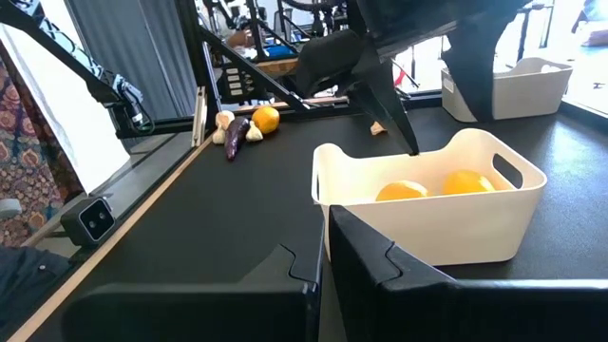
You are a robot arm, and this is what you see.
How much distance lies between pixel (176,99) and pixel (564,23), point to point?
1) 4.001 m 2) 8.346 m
1) 4.001 m
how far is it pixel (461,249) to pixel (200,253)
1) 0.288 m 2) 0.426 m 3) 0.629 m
1) 0.288 m
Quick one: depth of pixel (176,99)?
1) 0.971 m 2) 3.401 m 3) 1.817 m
2) 3.401 m
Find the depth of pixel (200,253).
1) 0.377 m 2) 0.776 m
1) 0.377 m
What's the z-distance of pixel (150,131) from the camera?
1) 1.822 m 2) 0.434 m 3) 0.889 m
3) 0.889 m
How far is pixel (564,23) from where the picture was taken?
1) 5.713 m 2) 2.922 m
2) 2.922 m
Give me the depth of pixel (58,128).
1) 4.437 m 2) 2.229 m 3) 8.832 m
2) 2.229 m
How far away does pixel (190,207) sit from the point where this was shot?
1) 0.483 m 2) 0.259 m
1) 0.483 m
